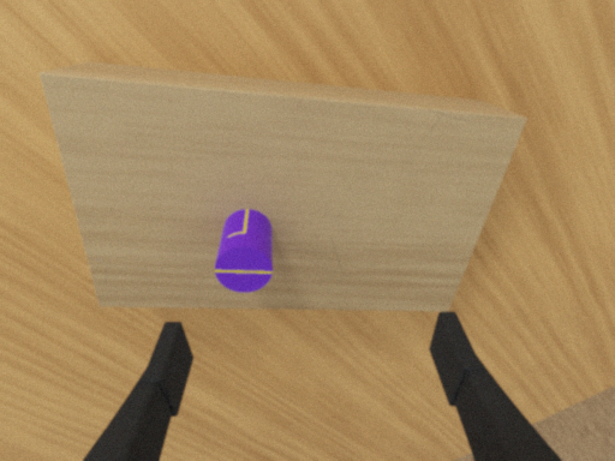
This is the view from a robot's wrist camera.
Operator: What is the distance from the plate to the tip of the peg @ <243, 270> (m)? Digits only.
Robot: 0.030
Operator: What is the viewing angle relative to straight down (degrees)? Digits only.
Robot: 31
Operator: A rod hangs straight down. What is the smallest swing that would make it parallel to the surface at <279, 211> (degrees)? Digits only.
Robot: 90
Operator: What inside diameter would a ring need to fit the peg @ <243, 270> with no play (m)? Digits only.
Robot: 0.021
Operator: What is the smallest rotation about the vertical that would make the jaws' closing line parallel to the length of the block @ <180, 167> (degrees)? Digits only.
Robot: 8
